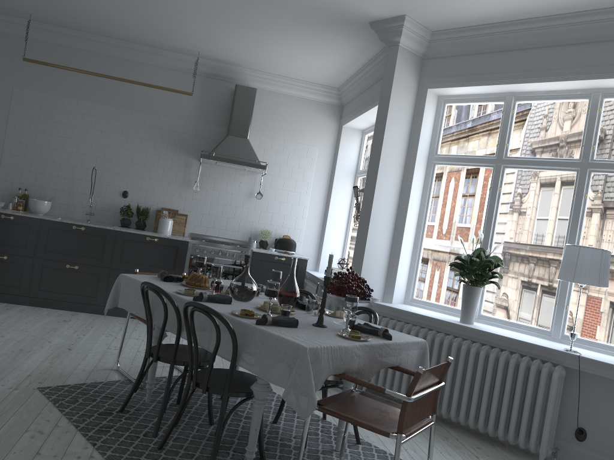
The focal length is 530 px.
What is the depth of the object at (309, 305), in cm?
377.1
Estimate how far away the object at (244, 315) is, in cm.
308.9
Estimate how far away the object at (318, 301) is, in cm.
351.1
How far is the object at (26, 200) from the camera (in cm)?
656.7
